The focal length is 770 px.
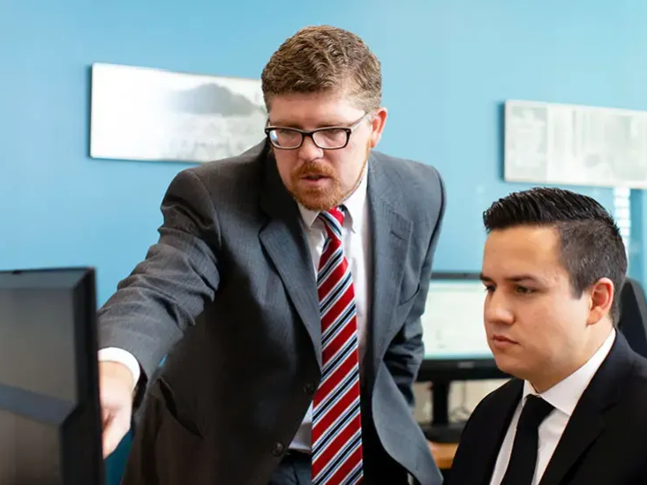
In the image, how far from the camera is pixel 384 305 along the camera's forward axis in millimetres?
1408

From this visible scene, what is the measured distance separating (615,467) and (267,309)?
0.58 metres

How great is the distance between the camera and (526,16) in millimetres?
2793

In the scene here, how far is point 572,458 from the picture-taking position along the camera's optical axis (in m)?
1.08

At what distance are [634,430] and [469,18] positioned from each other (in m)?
1.97

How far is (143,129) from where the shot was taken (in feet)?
7.26

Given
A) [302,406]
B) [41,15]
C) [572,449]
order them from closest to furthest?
1. [572,449]
2. [302,406]
3. [41,15]

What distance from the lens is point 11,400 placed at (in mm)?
681

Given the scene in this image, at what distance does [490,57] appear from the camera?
2.73 m

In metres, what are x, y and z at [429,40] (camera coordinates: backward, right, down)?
(-2.64, 0.36, -0.70)

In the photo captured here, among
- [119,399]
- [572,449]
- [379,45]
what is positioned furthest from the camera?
[379,45]

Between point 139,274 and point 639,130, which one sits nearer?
point 139,274

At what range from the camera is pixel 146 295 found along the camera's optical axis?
42.9 inches

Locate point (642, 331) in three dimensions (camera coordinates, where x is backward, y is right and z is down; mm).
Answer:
(-1847, 765, 213)

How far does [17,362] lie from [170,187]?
736 millimetres

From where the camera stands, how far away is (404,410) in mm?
1465

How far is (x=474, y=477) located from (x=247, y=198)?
615 millimetres

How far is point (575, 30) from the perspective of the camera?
288cm

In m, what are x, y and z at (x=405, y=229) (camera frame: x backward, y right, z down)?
(-1.48, 0.16, -0.02)

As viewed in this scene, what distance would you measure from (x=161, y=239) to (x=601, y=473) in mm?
770

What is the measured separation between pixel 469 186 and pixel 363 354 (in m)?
1.42

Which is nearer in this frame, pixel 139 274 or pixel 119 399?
pixel 119 399

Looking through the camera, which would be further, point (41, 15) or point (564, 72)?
point (564, 72)
